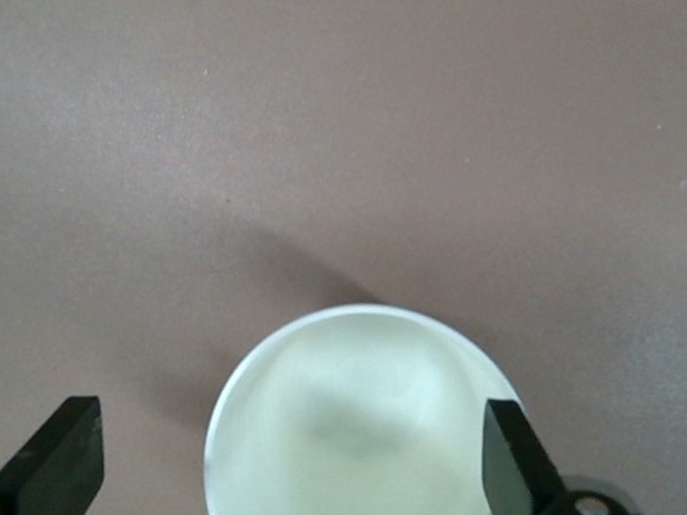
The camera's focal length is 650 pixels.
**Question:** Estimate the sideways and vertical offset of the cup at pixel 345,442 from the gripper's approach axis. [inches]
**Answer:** Right: 0.6 inches and down: 1.2 inches.

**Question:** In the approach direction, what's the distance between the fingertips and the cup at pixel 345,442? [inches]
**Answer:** Roughly 2.3 inches.

